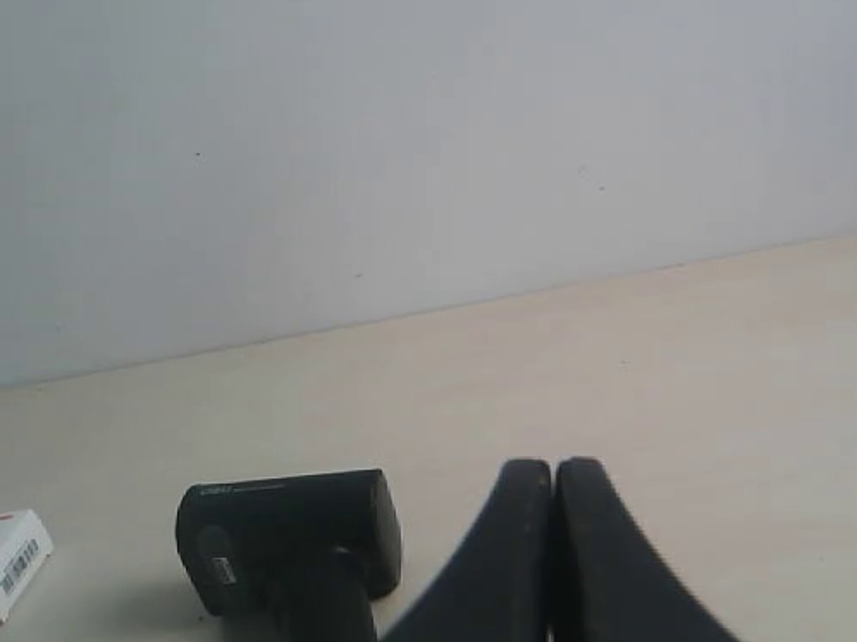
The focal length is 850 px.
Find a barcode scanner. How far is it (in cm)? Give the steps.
Position in the image: (300, 549)
Edges: (200, 596), (397, 578)
Apparent size = √((397 - 200)² + (596 - 578)²) = 198 px
Real size ≈ 9.4 cm
Depth = focal length × real size / apparent size = 850 × 9.4 / 198 = 40.4 cm
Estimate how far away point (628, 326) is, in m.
0.63
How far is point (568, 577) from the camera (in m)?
0.09
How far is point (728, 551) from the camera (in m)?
0.41
